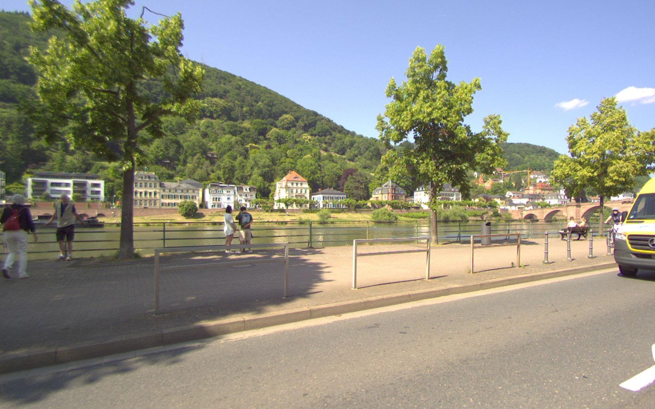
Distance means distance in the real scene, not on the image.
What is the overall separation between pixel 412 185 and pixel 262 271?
35.2 ft

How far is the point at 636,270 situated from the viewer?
9682 mm

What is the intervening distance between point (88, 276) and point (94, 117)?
4.28m

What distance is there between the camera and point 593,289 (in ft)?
23.1

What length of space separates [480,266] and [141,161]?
953 cm

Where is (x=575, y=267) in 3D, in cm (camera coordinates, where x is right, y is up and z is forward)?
(682, -166, 952)

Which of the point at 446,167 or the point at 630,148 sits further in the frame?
the point at 630,148

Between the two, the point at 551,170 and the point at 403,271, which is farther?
the point at 551,170

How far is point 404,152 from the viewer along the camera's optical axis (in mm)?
16061

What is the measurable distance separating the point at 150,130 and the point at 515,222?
59.7 feet

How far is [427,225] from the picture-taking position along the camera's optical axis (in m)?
15.3

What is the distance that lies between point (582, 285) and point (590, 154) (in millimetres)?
15345

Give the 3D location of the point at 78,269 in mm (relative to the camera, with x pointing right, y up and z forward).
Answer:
(-6098, -1530, 8623)

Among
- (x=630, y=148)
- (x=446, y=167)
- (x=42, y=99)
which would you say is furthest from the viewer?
(x=630, y=148)

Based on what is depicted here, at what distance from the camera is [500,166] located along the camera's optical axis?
14315mm

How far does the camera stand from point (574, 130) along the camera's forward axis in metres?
20.4

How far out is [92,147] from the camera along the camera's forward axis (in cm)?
1042

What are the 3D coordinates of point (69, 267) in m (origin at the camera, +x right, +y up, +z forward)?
(-6.48, -1.53, 8.85)

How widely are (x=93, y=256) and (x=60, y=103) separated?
4439mm

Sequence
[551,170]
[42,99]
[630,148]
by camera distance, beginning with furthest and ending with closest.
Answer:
[551,170] > [630,148] > [42,99]

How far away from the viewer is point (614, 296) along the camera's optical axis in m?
6.39

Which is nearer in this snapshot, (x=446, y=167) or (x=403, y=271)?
(x=403, y=271)

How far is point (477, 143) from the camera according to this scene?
14.8 metres
